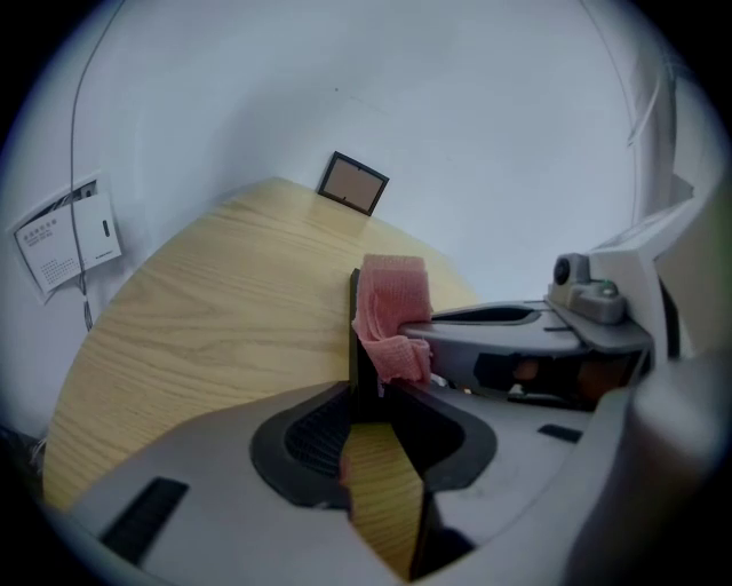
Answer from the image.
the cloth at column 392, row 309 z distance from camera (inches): 4.4
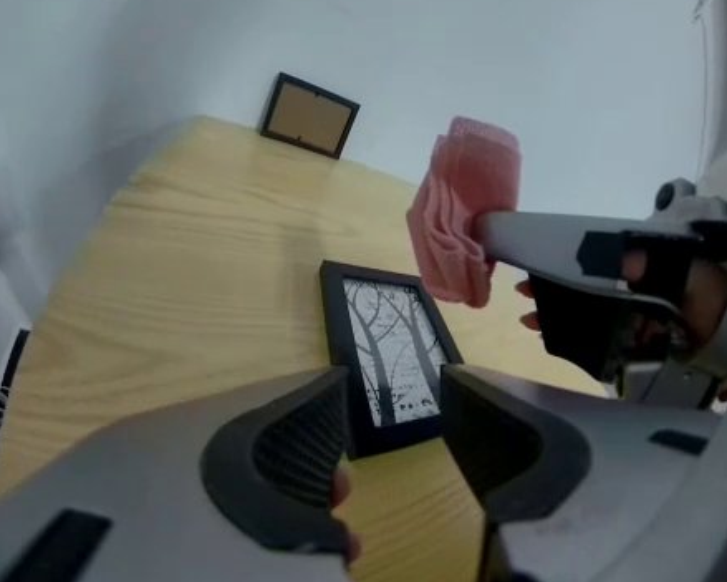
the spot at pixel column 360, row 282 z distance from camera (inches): 8.9
